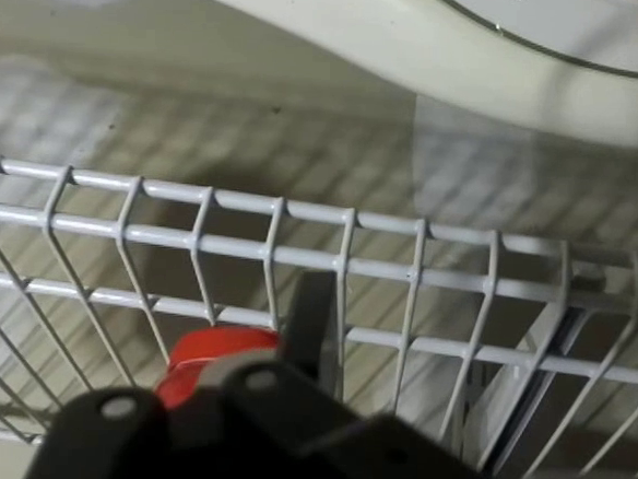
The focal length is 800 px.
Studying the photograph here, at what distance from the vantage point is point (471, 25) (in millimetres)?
390

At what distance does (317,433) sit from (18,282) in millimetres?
247

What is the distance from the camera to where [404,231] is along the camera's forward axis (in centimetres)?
27.6

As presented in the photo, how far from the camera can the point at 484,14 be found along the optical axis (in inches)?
15.30

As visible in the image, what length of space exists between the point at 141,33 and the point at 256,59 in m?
0.112

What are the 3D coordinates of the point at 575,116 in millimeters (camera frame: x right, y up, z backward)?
(134, 64, -404)

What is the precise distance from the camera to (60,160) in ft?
2.301

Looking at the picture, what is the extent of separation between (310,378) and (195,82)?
2.100ft

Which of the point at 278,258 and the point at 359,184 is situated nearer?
the point at 278,258

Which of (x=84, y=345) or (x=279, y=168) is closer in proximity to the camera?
(x=84, y=345)

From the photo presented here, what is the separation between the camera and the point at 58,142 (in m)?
0.709

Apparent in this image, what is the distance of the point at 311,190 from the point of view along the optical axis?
0.681m

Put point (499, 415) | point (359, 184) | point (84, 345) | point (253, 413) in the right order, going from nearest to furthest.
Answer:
point (253, 413), point (499, 415), point (84, 345), point (359, 184)

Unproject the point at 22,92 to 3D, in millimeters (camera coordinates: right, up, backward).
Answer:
(-260, 131, -735)

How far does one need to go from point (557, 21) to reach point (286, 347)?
31.2 centimetres

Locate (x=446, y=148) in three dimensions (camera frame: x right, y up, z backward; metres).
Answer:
(0.112, 0.080, -0.693)

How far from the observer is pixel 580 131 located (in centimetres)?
41.2

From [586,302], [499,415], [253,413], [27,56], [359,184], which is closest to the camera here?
[253,413]

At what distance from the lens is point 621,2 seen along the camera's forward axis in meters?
0.383

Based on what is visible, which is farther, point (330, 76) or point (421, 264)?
point (330, 76)

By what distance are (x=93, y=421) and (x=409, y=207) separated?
0.572 m

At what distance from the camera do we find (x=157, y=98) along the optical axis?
72.8 cm

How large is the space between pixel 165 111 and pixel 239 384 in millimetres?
633
